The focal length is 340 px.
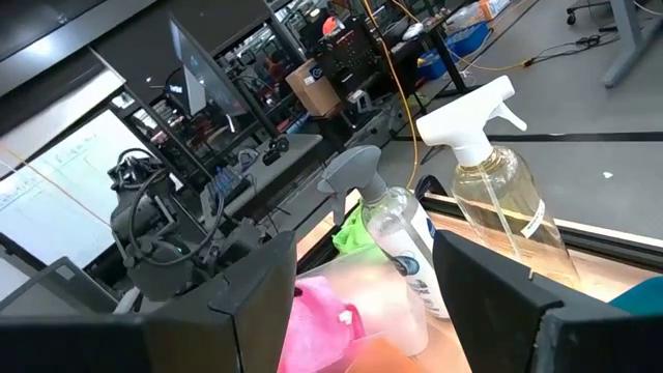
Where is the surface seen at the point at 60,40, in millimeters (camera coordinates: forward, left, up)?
(3143, 2610, 1393)

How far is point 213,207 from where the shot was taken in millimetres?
1124

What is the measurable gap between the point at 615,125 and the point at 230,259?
2326 millimetres

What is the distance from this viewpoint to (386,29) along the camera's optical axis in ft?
10.124

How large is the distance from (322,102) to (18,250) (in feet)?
9.083

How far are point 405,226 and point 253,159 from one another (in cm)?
113.6

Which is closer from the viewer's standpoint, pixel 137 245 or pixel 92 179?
pixel 137 245

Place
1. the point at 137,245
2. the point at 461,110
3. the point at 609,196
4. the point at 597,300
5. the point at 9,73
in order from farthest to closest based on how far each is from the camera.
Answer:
the point at 9,73 > the point at 609,196 > the point at 137,245 > the point at 461,110 > the point at 597,300

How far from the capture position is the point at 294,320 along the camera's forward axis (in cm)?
49.0

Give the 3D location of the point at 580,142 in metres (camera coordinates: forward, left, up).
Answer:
(1.990, -1.445, 0.277)

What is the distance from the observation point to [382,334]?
509 mm

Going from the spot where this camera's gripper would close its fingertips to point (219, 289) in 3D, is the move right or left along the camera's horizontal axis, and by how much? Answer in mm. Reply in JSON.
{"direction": "left", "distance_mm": 34}

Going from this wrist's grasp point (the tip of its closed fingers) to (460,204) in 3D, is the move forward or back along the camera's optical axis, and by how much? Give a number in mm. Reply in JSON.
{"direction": "forward", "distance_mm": 241}

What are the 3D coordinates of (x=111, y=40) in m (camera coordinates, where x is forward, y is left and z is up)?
(3.315, 2.250, 1.470)

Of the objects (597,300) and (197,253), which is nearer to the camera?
(597,300)

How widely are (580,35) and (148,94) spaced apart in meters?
4.227

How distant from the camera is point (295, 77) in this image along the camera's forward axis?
2634 mm

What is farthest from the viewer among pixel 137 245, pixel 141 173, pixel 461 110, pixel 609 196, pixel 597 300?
pixel 609 196

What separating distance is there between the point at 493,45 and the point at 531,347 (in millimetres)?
4917

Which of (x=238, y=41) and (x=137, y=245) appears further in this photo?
(x=238, y=41)

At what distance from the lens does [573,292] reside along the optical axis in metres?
0.067

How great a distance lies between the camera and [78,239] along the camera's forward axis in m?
2.991

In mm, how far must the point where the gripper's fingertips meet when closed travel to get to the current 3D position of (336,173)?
262

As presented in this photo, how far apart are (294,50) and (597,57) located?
2.716m

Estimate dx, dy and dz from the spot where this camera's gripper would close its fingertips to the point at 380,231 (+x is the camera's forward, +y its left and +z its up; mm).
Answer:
(287, -40, -31)

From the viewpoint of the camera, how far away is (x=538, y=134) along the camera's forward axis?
2279mm

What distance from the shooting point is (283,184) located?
1105 millimetres
